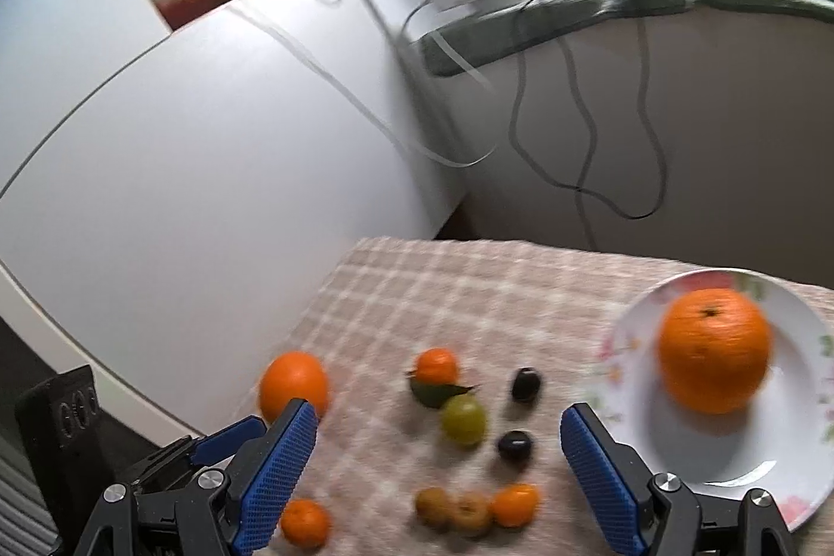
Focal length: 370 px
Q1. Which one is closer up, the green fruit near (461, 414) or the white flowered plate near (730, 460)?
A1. white flowered plate

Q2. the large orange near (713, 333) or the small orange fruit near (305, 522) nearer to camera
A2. large orange

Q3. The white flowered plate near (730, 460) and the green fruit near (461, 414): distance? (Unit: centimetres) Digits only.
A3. 17.7

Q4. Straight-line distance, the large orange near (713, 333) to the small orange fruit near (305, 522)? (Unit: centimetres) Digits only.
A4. 28.8

